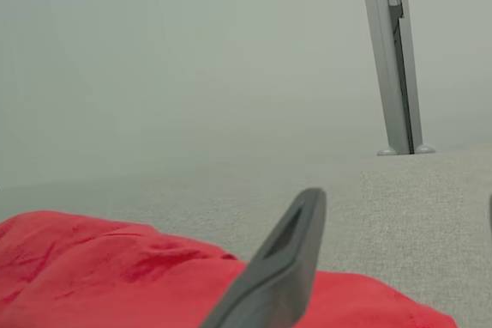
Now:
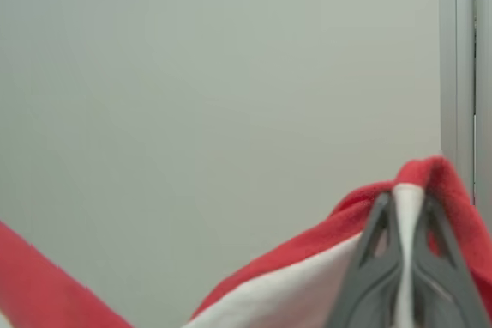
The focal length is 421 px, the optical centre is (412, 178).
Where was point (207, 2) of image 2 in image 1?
out of view
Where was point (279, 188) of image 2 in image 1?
out of view
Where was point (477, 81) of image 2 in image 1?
out of view
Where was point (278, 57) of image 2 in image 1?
out of view
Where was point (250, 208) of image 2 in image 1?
out of view
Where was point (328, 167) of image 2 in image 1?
out of view
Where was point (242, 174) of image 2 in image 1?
out of view
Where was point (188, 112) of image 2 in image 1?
out of view
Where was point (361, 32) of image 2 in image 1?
out of view
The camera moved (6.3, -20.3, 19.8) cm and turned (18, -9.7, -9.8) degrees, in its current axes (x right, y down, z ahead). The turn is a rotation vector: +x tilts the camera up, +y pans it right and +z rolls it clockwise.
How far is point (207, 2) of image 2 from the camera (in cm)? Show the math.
In image 1: out of view, so can't triangulate
Depth ≈ 53.0 cm
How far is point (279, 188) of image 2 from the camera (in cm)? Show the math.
In image 1: out of view, so can't triangulate
Depth ≈ 55.6 cm
